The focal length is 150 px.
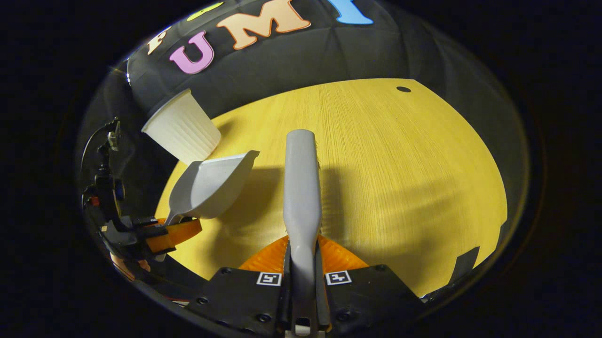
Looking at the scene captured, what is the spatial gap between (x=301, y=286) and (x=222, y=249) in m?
0.200

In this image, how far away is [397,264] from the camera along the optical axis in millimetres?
126

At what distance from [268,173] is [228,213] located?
118 millimetres

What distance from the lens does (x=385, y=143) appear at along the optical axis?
23.6cm

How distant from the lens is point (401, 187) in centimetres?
18.7

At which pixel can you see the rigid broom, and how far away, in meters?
(302, 187), 0.127 meters

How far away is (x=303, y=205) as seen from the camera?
0.389 feet

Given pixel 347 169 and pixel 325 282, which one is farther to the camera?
pixel 347 169

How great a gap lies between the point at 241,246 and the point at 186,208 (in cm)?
11.8

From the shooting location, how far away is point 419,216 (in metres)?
0.152

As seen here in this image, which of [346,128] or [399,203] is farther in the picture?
[346,128]

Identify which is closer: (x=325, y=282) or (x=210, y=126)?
(x=325, y=282)

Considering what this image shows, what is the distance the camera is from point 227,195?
176mm

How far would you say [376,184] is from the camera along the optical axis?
0.202 meters

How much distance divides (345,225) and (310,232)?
9.7cm

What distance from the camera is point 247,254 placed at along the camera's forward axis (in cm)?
19.1

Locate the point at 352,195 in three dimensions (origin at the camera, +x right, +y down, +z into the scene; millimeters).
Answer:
(74, 37, 206)

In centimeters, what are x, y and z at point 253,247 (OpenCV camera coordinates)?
(-7.5, 13.0, 19.7)
